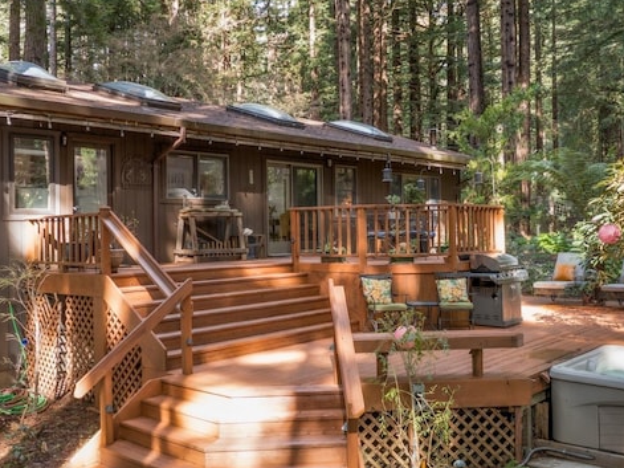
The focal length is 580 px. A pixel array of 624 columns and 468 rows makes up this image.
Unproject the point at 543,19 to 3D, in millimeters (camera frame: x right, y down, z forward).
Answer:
(9637, -8926, 24064)

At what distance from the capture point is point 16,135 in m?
7.60

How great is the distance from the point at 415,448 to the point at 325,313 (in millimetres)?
3509

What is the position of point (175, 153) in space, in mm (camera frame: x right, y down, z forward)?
(-2257, -1338, 9598)

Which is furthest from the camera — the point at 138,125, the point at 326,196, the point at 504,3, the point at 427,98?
the point at 427,98

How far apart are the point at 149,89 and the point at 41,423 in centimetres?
589

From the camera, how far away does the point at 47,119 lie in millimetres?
7264

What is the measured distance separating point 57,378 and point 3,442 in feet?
4.26

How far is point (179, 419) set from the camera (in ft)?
16.9

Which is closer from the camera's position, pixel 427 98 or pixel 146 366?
pixel 146 366

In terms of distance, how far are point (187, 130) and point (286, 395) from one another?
5.04 m

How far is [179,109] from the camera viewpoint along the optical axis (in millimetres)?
9808

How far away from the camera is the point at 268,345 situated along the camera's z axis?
692cm

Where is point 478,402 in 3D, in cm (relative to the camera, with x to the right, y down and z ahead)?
(149, 150, 524)

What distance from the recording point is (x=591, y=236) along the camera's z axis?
1051 centimetres

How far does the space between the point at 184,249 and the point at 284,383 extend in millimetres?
4273

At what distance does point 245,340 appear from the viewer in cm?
674

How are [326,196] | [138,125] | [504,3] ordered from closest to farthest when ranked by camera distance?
[138,125] < [326,196] < [504,3]

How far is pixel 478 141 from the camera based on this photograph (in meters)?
16.0

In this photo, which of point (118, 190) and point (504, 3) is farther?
point (504, 3)

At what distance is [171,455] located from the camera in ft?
16.0

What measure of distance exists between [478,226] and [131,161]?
5348 mm

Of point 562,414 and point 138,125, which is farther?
point 138,125
